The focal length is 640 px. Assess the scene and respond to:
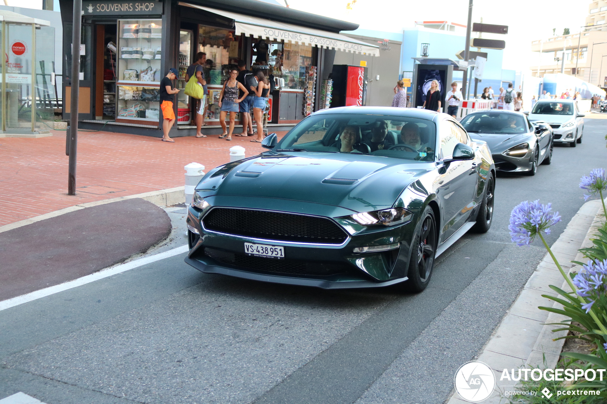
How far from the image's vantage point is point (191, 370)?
3590 millimetres

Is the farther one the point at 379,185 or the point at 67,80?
the point at 67,80

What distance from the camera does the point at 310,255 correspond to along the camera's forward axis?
447 cm

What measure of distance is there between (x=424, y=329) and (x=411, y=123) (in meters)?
2.36

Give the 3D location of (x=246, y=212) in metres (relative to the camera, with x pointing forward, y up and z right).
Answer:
(4.68, -0.08, -0.42)

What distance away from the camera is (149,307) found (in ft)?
15.3

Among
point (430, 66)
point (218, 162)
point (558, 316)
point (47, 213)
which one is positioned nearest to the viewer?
point (558, 316)

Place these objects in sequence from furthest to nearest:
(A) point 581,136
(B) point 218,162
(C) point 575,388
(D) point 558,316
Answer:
(A) point 581,136 → (B) point 218,162 → (D) point 558,316 → (C) point 575,388

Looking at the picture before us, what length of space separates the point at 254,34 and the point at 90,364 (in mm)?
12952

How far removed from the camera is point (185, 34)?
16766mm

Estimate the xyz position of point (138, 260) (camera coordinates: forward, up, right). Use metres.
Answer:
(5.98, -0.55, -1.55)

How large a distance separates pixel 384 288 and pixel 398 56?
31.4 m

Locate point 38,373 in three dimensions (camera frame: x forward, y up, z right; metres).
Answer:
(3.52, -0.95, -1.46)

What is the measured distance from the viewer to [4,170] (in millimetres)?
9836

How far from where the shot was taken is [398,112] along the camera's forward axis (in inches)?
246

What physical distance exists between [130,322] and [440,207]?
2704 mm

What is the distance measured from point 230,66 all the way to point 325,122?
493 inches

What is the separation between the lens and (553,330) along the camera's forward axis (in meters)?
3.86

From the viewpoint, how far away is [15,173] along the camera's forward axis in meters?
9.67

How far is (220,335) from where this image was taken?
4.12 m

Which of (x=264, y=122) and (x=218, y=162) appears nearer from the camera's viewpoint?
(x=218, y=162)

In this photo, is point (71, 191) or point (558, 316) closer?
point (558, 316)

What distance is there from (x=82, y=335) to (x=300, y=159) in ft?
7.79
